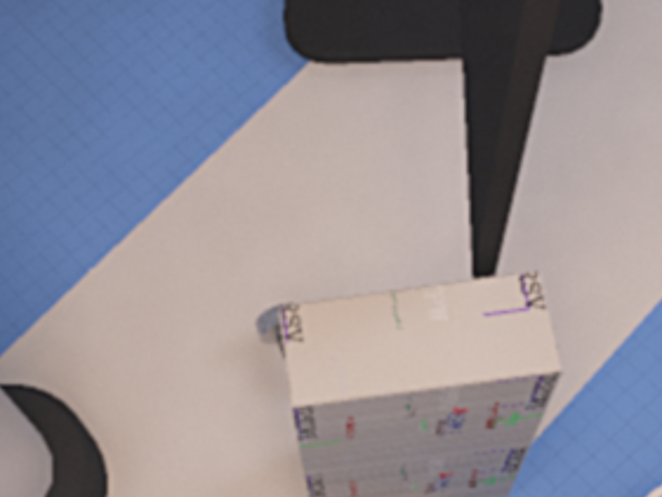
(1) How far back from the lens is the spot at (314,34), in cm? Return JSON.
Solution: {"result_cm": 62.5}
(2) How far back from the lens is the spot at (460,448), in cm? Return JSON.
Solution: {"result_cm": 43.7}
(3) How far back from the lens is the spot at (385,458), in cm? Return JSON.
Solution: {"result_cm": 43.5}
(4) How far back from the lens is the spot at (432,465), in cm? Return JSON.
Solution: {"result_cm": 45.2}
(5) How far back from the lens is the spot at (319,484), in cm? Return JSON.
Solution: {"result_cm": 45.6}
(6) How far back from the lens is the spot at (568,429), in cm? Return JSON.
Solution: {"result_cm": 52.9}
(7) Determine the distance from the spot at (385,458) to the spot at (319,484). Report lengths in cm. Return JSON.
Solution: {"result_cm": 3.6}
